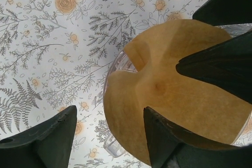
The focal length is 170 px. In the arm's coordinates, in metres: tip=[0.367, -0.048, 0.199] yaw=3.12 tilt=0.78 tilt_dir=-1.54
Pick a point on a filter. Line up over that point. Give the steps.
Filter: at (168, 95)
Spot straight below the gripper: (109, 110)
Gap right in the picture ≈ 0.051 m
Gap up in the picture ≈ 0.013 m
Picture right, in the arm's axes = (cos(yaw), sin(yaw)) = (cos(3.12), sin(3.12)) = (-1.000, 0.022)
Picture up, in the arm's axes = (-sin(yaw), cos(yaw)) = (-0.022, -1.000)
Move = gap right × picture right + gap up × picture up = 0.051 × (-1.000, 0.022) + 0.013 × (-0.022, -1.000) = (-0.051, -0.012) m
New position = tip + move = (0.367, -0.048) + (-0.051, -0.012) = (0.316, -0.060) m
Length of the move = √((-0.051)² + (-0.012)²) = 0.052 m
Already lined up (within 0.02 m)? 0.052 ≥ 0.02, so no
